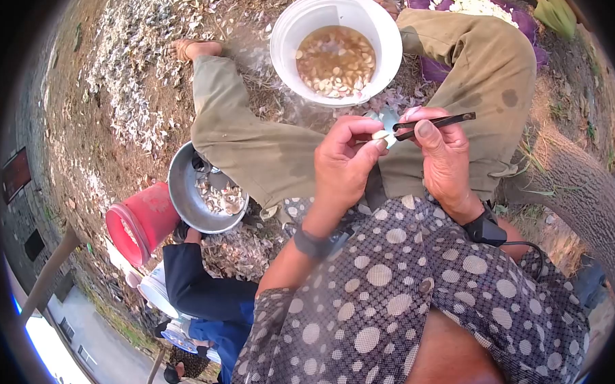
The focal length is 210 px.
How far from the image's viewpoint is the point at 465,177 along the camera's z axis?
8.22 inches

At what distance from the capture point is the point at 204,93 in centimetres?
46.5

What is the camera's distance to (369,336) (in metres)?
0.145

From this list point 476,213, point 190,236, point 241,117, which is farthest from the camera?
point 190,236

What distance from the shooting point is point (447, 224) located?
246mm

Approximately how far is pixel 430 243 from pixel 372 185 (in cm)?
13.9

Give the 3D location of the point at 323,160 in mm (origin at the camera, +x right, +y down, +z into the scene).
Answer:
(20, -39, 257)

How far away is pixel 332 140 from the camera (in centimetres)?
24.7

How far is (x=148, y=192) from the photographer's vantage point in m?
0.794

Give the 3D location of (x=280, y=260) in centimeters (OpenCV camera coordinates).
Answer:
(-4.6, 11.3, 33.5)

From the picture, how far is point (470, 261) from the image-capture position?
0.532ft

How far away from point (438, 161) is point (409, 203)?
0.067m

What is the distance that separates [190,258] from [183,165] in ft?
1.307

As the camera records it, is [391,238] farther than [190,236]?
No

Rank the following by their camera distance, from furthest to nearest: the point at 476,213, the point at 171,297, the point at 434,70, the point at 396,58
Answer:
the point at 171,297 → the point at 434,70 → the point at 396,58 → the point at 476,213

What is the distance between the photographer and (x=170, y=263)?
655 millimetres

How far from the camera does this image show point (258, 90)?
697mm

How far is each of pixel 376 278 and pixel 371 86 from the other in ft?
1.612

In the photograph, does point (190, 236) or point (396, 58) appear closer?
point (396, 58)

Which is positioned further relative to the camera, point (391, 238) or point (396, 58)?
point (396, 58)

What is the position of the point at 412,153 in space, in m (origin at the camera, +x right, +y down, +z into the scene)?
(0.187, -0.070, 0.338)

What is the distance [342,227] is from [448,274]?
198 mm

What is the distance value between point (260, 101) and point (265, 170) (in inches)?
16.77
